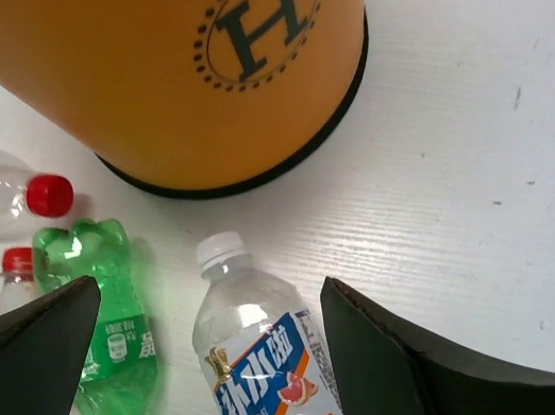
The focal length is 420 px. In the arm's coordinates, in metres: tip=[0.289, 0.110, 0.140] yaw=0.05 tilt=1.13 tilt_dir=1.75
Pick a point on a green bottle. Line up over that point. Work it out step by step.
Green bottle: at (116, 386)
Going straight down, the gripper lands at: (249, 302)
Error right in the image ≈ -0.086 m
Error up in the image ≈ -0.047 m
Image right, in the arm's axes = (cos(yaw), sin(yaw)) = (cos(0.05), sin(0.05)) = (0.999, 0.050)
Image up, in the arm's axes = (-sin(yaw), cos(yaw)) = (-0.050, 0.999)
Move = error right · image right + error up · image up = -0.086 · (0.999, 0.050) + (-0.047) · (-0.050, 0.999) = (-0.084, -0.051) m
Target = tip + move = (0.289, 0.110) + (-0.084, -0.051) = (0.205, 0.059) m
Distance to move = √((-0.084)² + (-0.051)²) = 0.098 m
Lined up already (within 0.02 m)? 0.098 ≥ 0.02, so no
